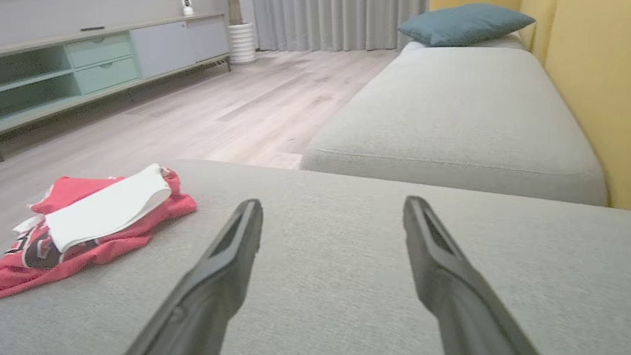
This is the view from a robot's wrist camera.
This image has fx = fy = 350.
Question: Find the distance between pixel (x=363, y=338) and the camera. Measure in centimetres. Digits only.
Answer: 26.8

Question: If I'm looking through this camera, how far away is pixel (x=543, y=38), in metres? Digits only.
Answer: 1.390

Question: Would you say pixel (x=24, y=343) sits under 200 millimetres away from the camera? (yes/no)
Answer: No.

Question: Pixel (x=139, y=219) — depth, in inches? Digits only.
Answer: 16.1

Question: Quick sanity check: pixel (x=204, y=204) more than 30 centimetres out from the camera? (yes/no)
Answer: Yes.

